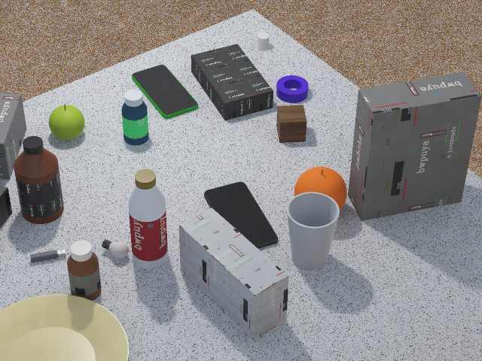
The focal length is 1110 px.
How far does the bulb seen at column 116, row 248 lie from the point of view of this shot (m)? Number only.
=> 1.68
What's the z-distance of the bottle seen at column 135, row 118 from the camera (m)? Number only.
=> 1.85
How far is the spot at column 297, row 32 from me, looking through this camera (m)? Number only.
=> 3.31
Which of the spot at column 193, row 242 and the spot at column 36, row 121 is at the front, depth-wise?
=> spot at column 193, row 242
